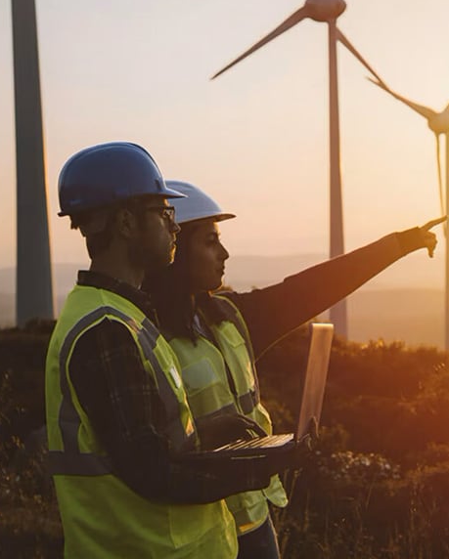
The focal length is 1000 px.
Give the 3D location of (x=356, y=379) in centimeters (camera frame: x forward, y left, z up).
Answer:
(1477, -194, -148)

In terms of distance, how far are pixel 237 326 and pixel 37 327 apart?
54.7ft

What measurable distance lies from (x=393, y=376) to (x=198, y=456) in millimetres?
12857

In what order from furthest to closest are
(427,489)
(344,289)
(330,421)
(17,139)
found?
(17,139) > (330,421) > (427,489) > (344,289)

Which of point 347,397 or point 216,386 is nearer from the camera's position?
point 216,386

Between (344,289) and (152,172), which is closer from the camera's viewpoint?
(152,172)

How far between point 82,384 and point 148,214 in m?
0.54

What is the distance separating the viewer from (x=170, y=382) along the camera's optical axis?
2.51m

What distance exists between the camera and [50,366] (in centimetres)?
249

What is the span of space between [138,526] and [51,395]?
39 cm

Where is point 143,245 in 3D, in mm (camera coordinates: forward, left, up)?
(2619, 212, 88)

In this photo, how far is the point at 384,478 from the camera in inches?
340

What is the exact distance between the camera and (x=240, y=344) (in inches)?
133

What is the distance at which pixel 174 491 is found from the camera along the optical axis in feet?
7.76

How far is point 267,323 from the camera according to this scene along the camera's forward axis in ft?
12.1

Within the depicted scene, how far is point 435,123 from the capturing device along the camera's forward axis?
87.1 ft

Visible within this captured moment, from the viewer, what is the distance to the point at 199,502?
7.97ft

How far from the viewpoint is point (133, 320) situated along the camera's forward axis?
2.48 meters

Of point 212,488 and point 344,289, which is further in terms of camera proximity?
point 344,289

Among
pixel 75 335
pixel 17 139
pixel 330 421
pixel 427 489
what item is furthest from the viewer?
pixel 17 139

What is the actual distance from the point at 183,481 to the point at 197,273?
1.08 m

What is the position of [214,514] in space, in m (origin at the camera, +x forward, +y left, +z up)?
(2.66, 0.03, -0.62)

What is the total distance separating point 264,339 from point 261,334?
0.07ft
